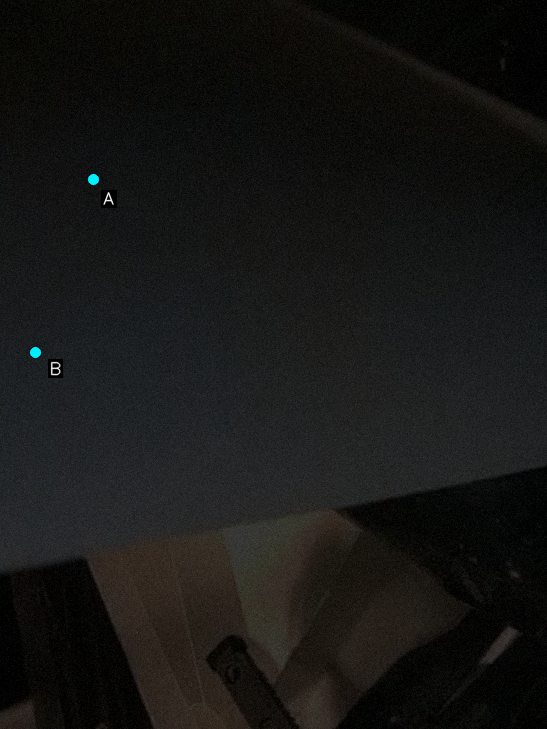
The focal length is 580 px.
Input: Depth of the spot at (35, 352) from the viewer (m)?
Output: 0.041 m
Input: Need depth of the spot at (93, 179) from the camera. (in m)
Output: 0.042 m
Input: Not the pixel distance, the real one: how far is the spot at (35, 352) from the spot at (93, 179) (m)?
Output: 0.013 m
